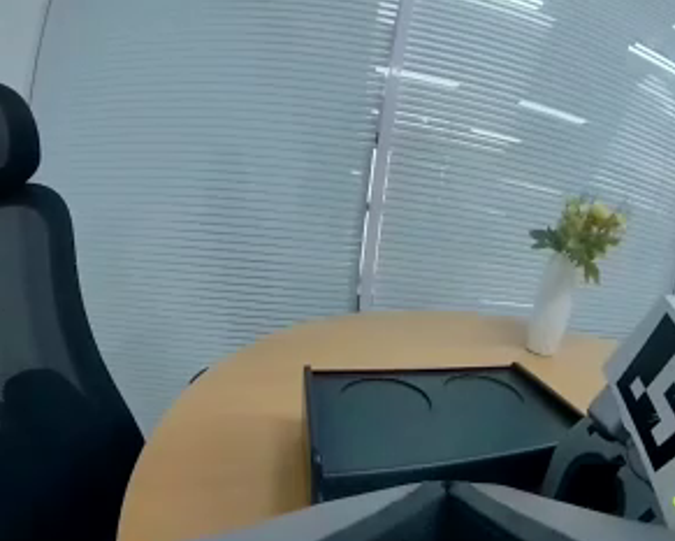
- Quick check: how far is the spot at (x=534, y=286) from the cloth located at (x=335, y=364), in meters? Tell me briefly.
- I don't see any cloth in this image.
